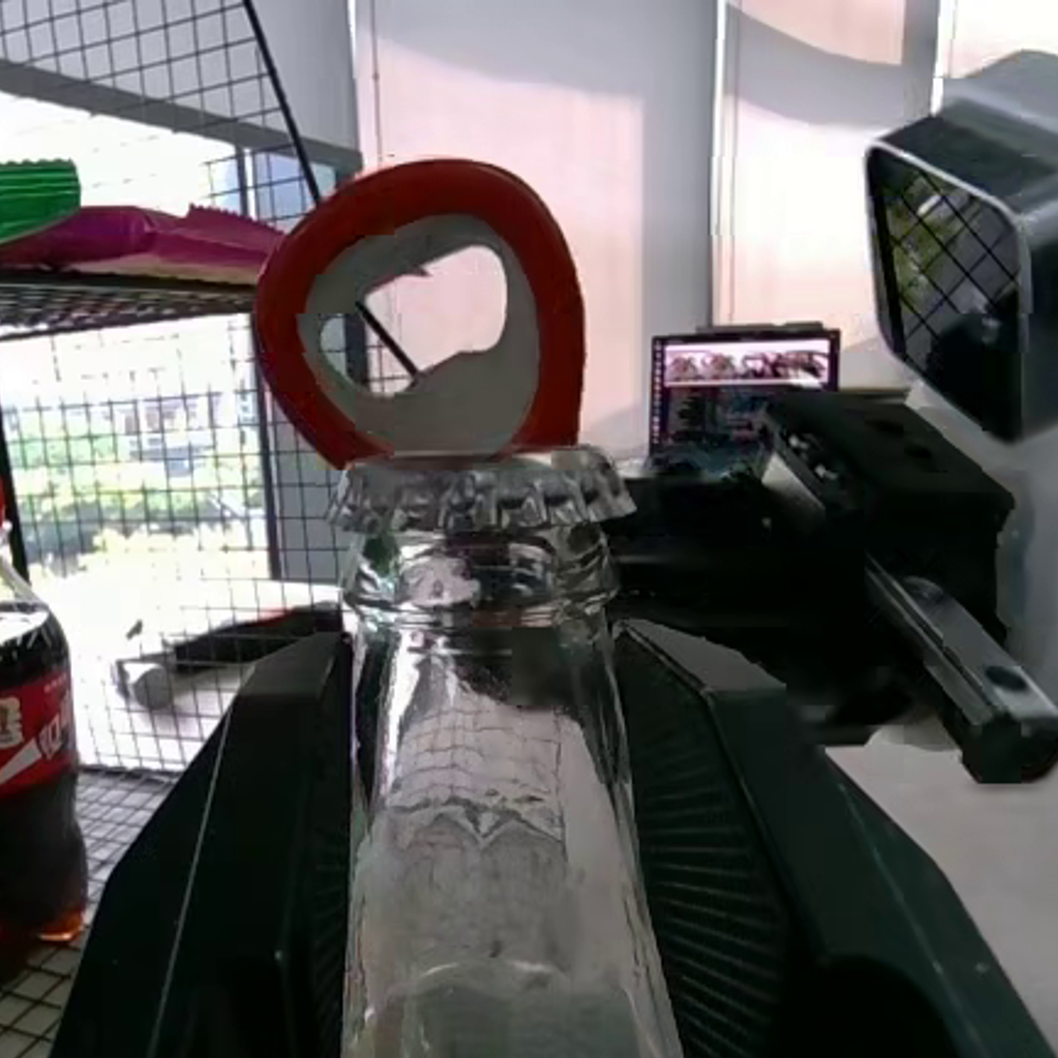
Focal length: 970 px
Q1. Could you tell me the width of the red bottle opener?
a) 5.1 centimetres
b) 3.2 centimetres
c) 2.0 centimetres
d) 1.2 centimetres
A1. b

